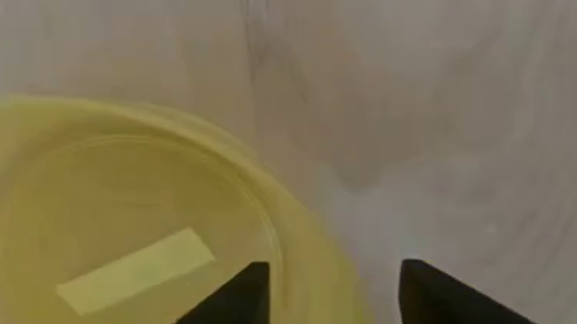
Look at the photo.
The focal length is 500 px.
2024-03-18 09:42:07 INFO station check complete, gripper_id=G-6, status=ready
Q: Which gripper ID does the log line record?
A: The log line records gripper ID G-6.
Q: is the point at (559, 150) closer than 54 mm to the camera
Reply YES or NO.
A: NO.
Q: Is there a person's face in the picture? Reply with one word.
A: No
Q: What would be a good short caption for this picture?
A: Gripper above a yellow bowl
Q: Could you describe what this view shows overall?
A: A yellow, round, rimmed container that looks like a bowl sits on a pale, wood-like surface, with a lighter yellow rectangular patch inside it. Two dark gripper fingertips poke in from the bottom edge. The picture is rather blurry.
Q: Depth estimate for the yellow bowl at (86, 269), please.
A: 129 mm.
